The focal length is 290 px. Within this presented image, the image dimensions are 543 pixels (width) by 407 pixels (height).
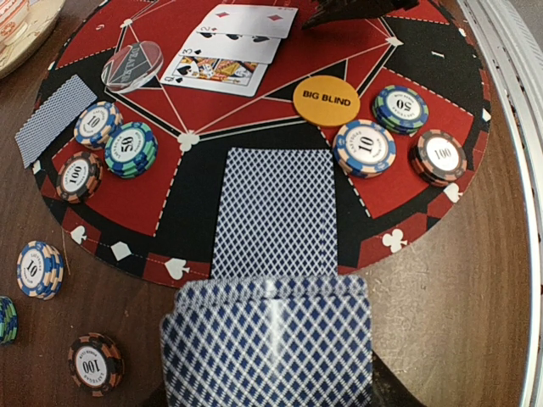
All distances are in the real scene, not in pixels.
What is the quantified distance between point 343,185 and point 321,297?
0.379 ft

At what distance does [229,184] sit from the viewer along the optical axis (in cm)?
17.2

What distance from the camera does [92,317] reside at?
0.154m

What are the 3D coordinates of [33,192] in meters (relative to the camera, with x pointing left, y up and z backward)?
(0.213, 0.017, -0.185)

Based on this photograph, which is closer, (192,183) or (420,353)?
(420,353)

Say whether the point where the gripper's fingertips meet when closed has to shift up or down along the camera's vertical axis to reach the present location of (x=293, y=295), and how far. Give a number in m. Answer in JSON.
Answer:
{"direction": "up", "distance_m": 0.032}

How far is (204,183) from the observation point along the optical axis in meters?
0.178

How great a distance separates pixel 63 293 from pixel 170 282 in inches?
3.57

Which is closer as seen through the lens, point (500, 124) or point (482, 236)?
point (482, 236)

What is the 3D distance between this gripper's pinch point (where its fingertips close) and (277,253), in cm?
7.2

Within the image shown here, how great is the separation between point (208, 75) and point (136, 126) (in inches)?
2.80

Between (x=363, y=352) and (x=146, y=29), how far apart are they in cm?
33.0

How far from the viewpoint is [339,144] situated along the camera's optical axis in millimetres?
173

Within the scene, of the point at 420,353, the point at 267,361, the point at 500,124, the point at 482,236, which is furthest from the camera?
the point at 500,124

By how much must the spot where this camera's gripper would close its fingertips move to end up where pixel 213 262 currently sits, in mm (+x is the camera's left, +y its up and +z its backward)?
(38, 24, -65)

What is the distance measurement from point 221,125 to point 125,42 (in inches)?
6.80

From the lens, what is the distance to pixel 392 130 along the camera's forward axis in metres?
0.184

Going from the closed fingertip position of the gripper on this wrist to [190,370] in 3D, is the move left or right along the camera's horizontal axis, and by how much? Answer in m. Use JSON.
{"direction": "left", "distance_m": 0.022}

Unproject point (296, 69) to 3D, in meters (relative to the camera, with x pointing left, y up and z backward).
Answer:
(-0.014, 0.112, -0.207)

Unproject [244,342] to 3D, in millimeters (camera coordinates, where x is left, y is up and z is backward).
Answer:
(8, -31, -63)

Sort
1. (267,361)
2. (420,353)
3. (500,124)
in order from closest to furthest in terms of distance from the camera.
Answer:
(267,361) < (420,353) < (500,124)

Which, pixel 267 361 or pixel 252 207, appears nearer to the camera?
pixel 267 361

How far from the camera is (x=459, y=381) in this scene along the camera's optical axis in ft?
0.442

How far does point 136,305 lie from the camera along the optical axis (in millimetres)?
157

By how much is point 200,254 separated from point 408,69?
220mm

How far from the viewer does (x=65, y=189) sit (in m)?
0.169

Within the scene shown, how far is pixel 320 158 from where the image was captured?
0.583ft
